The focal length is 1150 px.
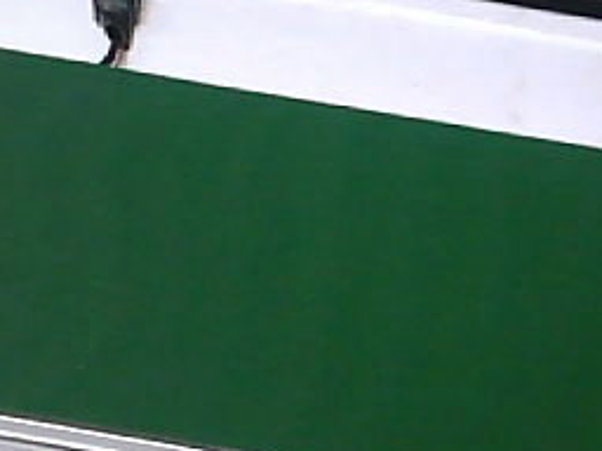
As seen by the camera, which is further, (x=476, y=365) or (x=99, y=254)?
(x=99, y=254)

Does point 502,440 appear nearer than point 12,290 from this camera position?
Yes

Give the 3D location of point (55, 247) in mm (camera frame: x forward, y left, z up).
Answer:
(370, 77, -7)

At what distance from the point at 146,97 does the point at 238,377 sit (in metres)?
0.124

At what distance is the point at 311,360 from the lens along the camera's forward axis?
1.128 ft

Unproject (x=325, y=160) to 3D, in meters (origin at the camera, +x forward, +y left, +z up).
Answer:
(0.399, -0.009, 0.022)

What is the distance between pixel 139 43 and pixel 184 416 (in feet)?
0.865

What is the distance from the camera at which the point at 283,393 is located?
0.336 m

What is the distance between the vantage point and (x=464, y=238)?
0.377 m

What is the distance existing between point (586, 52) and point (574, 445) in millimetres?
275

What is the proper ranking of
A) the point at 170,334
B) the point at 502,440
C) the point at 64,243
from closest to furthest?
the point at 502,440 → the point at 170,334 → the point at 64,243

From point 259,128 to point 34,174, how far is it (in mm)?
78

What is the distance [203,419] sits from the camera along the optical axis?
0.330 m

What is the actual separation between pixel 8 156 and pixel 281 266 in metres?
0.102

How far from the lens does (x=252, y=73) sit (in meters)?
0.536

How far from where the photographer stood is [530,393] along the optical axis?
0.337 m

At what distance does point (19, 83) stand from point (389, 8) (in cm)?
21.4

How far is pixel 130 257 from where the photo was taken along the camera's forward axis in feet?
1.210

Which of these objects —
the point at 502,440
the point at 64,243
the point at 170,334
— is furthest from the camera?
the point at 64,243

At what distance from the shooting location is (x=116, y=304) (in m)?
0.356

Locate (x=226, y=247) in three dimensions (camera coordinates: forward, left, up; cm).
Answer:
(37.2, 2.4, -0.7)

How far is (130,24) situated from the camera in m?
0.550
